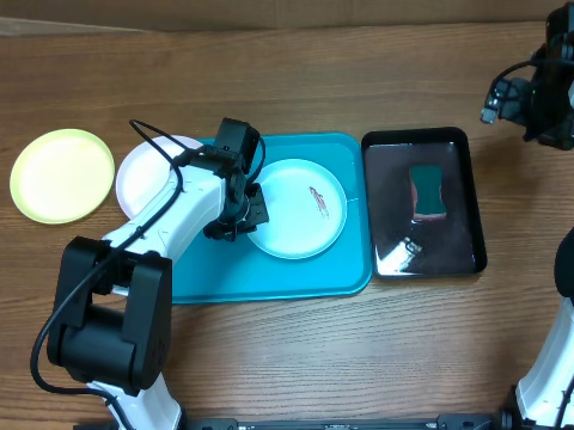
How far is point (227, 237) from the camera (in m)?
0.837
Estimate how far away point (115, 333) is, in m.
0.479
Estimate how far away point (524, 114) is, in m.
0.776
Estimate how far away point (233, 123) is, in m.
0.732
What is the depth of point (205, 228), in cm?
82.5
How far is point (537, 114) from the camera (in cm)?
75.0
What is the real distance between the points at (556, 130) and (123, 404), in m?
0.668
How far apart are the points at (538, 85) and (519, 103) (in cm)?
5.4
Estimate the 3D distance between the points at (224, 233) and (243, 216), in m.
0.046
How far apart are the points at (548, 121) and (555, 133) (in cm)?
3.3
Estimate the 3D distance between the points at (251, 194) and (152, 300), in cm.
39.0
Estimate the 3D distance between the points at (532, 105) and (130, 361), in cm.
60.9
